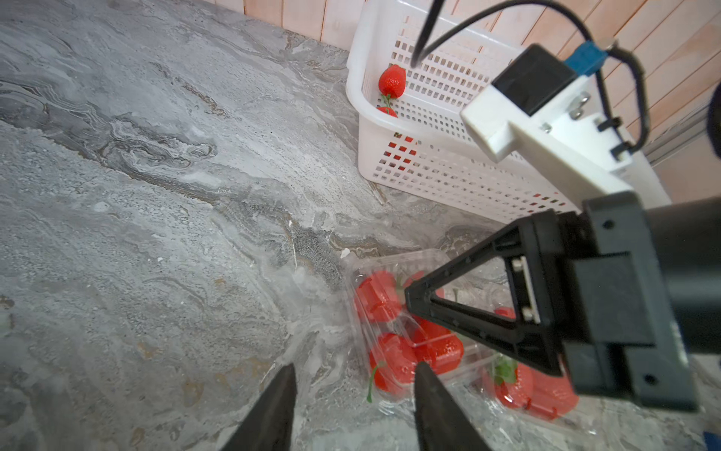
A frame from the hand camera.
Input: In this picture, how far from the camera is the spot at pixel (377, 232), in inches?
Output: Its depth is about 10.8 inches.
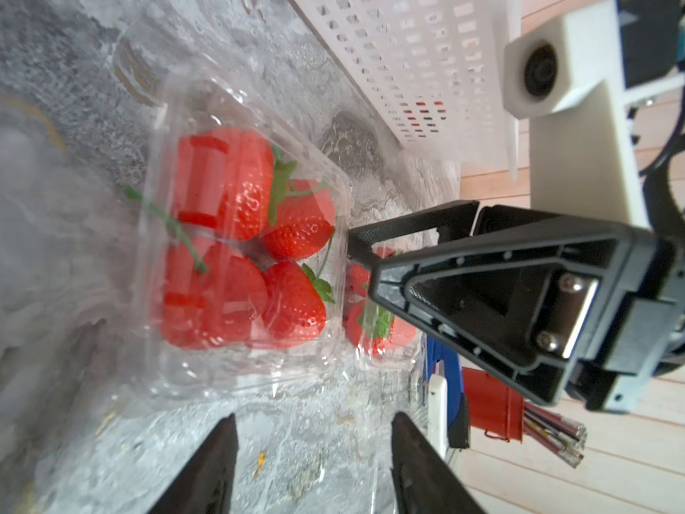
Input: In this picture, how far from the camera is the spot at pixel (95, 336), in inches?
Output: Its depth is about 3.4 inches.
